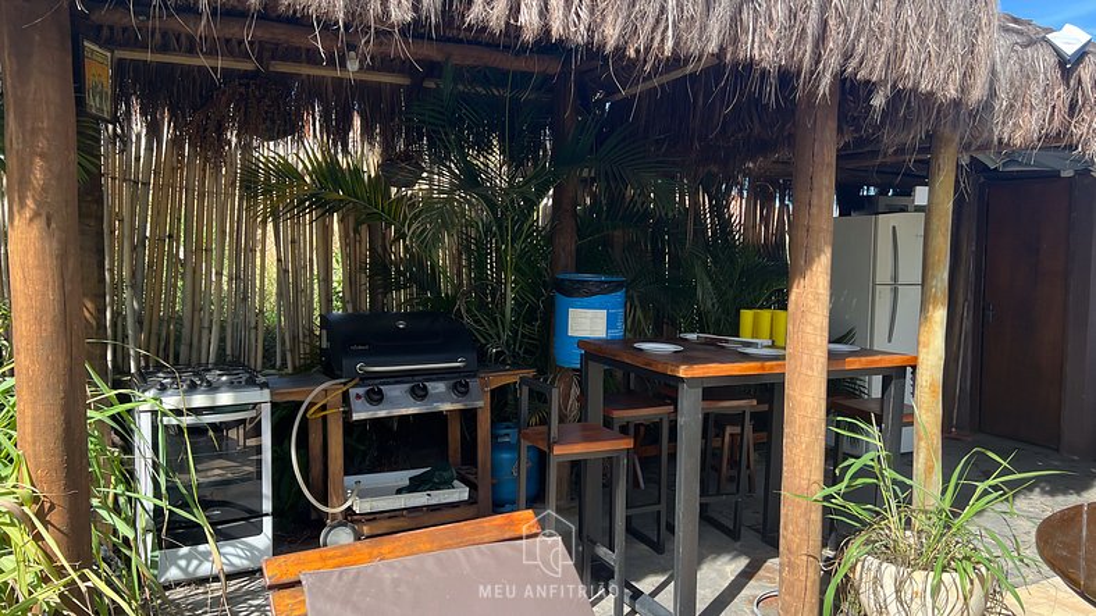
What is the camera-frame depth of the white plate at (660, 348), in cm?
343.8
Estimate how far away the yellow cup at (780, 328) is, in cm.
382.6
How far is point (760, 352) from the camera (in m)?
3.352
